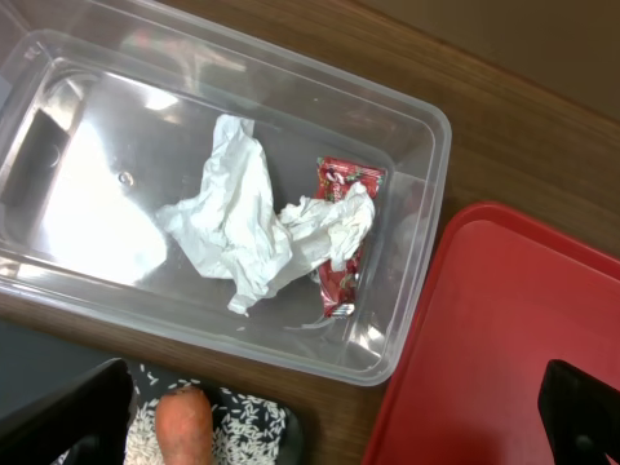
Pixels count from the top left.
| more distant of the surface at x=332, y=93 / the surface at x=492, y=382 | The surface at x=492, y=382. |
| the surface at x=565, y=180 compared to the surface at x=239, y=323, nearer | The surface at x=239, y=323. |
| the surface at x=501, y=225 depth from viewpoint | 14.8 inches. |
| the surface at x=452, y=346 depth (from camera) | 13.9 inches. |
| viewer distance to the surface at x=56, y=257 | 13.0 inches. |
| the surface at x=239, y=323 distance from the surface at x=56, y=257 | 5.8 inches. |
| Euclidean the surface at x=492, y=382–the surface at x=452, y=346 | 1.9 inches. |
